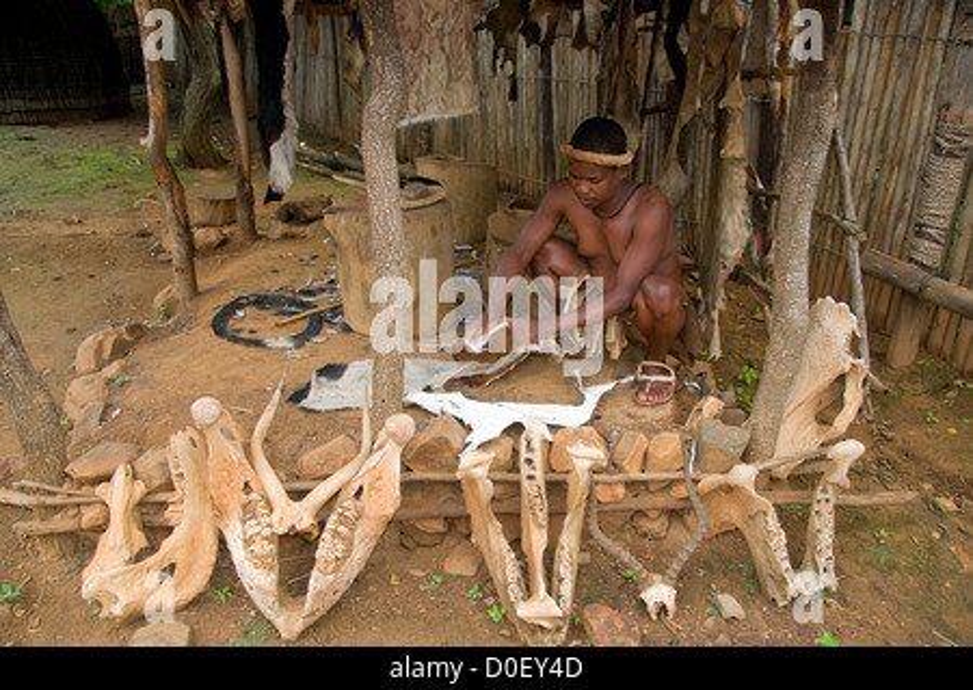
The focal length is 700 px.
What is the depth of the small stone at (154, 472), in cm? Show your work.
Endpoints: (152, 447), (152, 492)
True size ≈ 17.4 cm
Size in the image = 492 - 447 = 45 px
Distance = focal length · true size / size in the image = 700 · 17.4 / 45 = 270.7 cm
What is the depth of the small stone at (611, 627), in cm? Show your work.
Endpoints: (583, 625), (638, 625)
True size ≈ 18.8 cm
Size in the image = 638 - 583 = 55 px
Distance = focal length · true size / size in the image = 700 · 18.8 / 55 = 239.3 cm
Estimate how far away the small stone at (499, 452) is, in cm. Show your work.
Endpoints: (502, 435), (501, 471)
True size ≈ 14.7 cm
Size in the image = √((502 - 501)² + (471 - 435)²) = 36 px
Distance = focal length · true size / size in the image = 700 · 14.7 / 36 = 285.8 cm
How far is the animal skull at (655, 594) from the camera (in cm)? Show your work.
Endpoints: (655, 574), (655, 620)
True size ≈ 16.2 cm
Size in the image = 620 - 574 = 46 px
Distance = focal length · true size / size in the image = 700 · 16.2 / 46 = 246.5 cm
